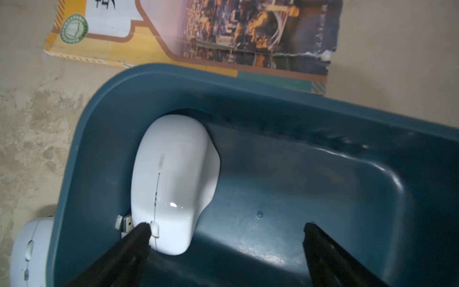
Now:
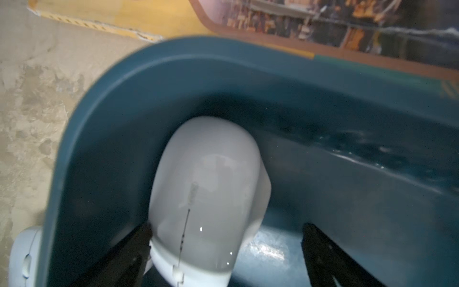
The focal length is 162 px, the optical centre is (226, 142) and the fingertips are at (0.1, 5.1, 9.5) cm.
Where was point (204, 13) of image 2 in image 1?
[168, 49]
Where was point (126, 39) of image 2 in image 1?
[115, 68]
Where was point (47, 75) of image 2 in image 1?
[54, 97]
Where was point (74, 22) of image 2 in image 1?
[78, 58]
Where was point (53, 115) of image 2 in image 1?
[57, 127]
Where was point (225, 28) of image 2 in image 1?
[182, 57]
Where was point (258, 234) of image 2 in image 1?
[215, 196]
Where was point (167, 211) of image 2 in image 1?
[144, 177]
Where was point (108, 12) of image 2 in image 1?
[103, 51]
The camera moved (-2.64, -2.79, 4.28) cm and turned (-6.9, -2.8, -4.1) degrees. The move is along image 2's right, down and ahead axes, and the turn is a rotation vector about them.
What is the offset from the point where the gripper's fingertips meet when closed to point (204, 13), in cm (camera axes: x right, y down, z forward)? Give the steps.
In image 1: (168, 49)
Lens distortion: small
Without the rotation = (168, 49) rotated by (6.9, 2.8, 4.1) degrees = (180, 19)
Shift in x = 180 - 204 = -24 px
Pixels from centre = 180 - 226 = -46 px
Depth = (focal length * move right - pixels from centre * move ahead) / shift = (162 * (-2.64) - (-46) * 4.28) / (-24) = (-427.68 - (-196.88)) / (-24) = -230.8 / (-24) = 9.6 cm
Right of the camera ~ -1.3 cm
Down from the camera ~ -7.2 cm
Offset = (right, down, depth) - fingertips = (-1.3, -7.2, 9.6) - (0.1, 5.1, 9.5) = (-1.4, -12.3, 0.1) cm
If I closed now, would that point be between the fingertips? no
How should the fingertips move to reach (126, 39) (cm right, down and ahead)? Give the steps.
In image 1: (115, 68)
Lens distortion: small
Without the rotation = (115, 68) rotated by (6.9, 2.8, 4.1) degrees = (126, 38)
Shift in y = 38 - 39 = -1 px, too small to triangulate
Depth by eye ~ 11.7 cm
Right of the camera ~ -7.3 cm
Down from the camera ~ -6.9 cm
Offset = (right, down, depth) - fingertips = (-7.3, -6.9, 11.7) - (0.1, 5.1, 9.5) = (-7.4, -12.0, 2.2) cm
If I closed now, would that point be between the fingertips? no
